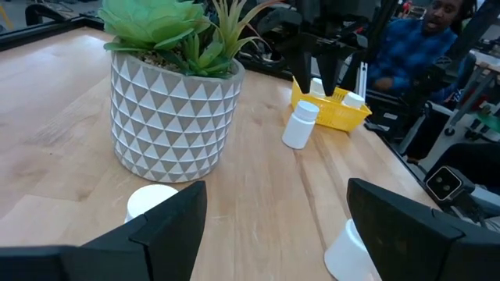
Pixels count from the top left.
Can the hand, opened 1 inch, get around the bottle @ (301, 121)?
no
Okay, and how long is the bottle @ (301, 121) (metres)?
0.076 metres
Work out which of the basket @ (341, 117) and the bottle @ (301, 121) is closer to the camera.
the bottle
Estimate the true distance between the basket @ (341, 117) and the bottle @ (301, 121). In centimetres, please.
15.5 centimetres
